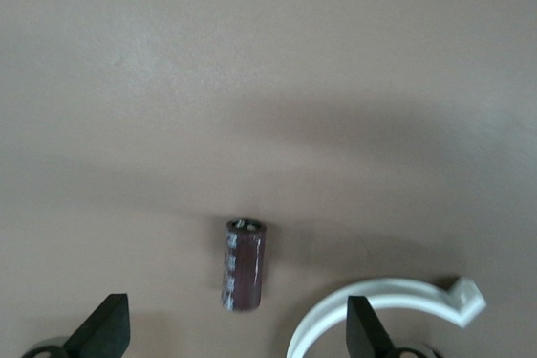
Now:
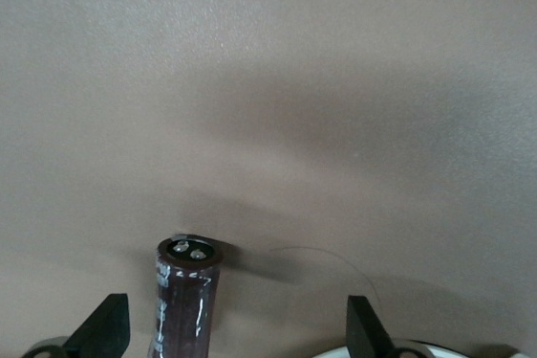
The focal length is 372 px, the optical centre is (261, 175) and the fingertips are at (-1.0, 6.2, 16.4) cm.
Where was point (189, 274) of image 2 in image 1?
[248, 238]
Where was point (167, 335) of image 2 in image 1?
[236, 280]
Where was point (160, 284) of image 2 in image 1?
[230, 247]
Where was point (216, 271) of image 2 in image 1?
[263, 238]
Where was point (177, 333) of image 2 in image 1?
[242, 279]
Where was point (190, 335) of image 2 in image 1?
[251, 279]
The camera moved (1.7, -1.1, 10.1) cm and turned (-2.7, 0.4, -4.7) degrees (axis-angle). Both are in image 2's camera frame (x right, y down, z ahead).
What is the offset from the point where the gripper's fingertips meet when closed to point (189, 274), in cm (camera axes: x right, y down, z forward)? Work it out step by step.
In image 1: (248, 238)
Lens distortion: small
Corrected for the turn = (248, 238) rotated by (2.7, -0.4, 4.7) degrees = (241, 219)
Disparity in y = 219 - 274 = -55 px
Pixels from centre = 219 - 175 = 44 px
Depth = (focal length · move down - pixels from centre · move ahead) / disparity = (372 · (-1.1) - 44 · 10.1) / (-55) = (-409.2 - 444.4) / (-55) = -853.6 / (-55) = 15.5 cm
Right of the camera = (x - centre x) · depth / focal length = (189 - 261) · 15.5 / 372 = -3.0 cm
Down from the camera = (y - centre y) · depth / focal length = (274 - 175) · 15.5 / 372 = 4.1 cm
From the fingertips = (right, down, depth) - fingertips = (-3.0, 4.1, 15.5) - (-1.0, 6.2, 16.4) = (-2.0, -2.1, -0.9) cm
Between the fingers? no
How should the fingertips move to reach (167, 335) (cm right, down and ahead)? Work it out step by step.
In image 1: (236, 280)
Lens distortion: small
Corrected for the turn = (236, 280) rotated by (2.7, -0.4, 4.7) degrees = (226, 259)
Disparity in y = 259 - 335 = -76 px
Pixels from centre = 259 - 175 = 84 px
Depth = (focal length · move down - pixels from centre · move ahead) / disparity = (372 · (-1.1) - 84 · 10.1) / (-76) = (-409.2 - 848.4) / (-76) = -1257.6 / (-76) = 16.5 cm
Right of the camera = (x - centre x) · depth / focal length = (167 - 261) · 16.5 / 372 = -4.2 cm
Down from the camera = (y - centre y) · depth / focal length = (335 - 175) · 16.5 / 372 = 7.1 cm
From the fingertips = (right, down, depth) - fingertips = (-4.2, 7.1, 16.5) - (-1.0, 6.2, 16.4) = (-3.2, 0.9, 0.1) cm
Between the fingers? maybe
